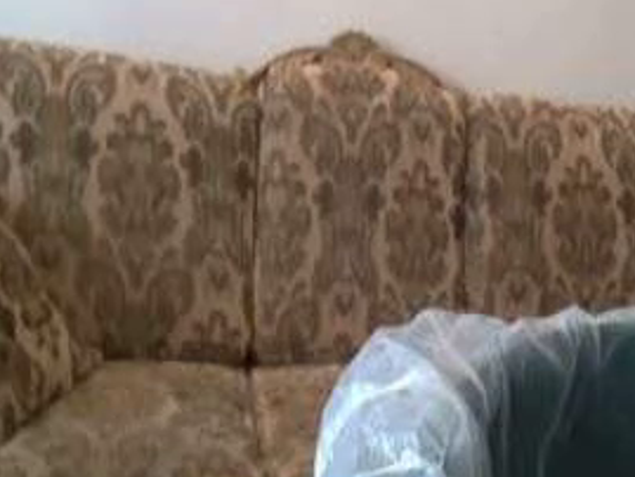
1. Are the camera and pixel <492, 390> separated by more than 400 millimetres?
No
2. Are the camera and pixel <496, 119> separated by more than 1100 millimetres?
Yes
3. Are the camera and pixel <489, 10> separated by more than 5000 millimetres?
No
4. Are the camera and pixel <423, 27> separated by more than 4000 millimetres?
No
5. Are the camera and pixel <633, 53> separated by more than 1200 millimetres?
Yes
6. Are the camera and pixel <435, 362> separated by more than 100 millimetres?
Yes
